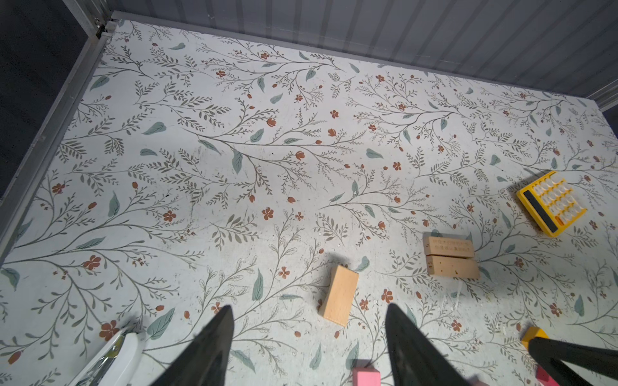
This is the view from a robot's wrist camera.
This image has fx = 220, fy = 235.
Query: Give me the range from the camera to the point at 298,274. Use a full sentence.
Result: The camera is separated from the point at 298,274 by 29.1 centimetres.
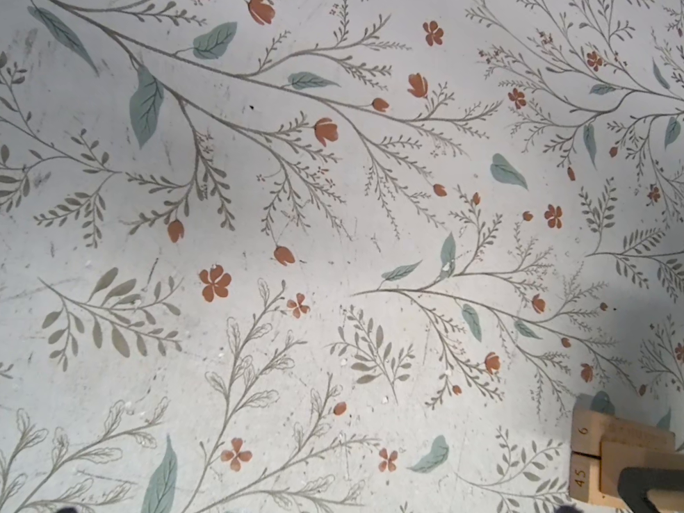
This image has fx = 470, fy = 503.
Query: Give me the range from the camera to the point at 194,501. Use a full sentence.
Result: The camera is separated from the point at 194,501 by 21.4 centimetres.
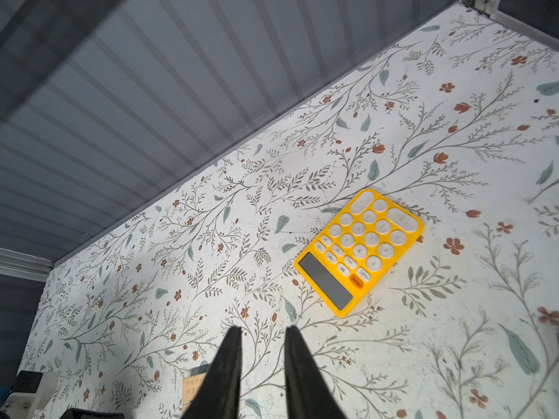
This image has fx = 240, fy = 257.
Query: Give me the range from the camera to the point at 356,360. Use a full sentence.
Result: The camera is separated from the point at 356,360 by 25.7 centimetres.
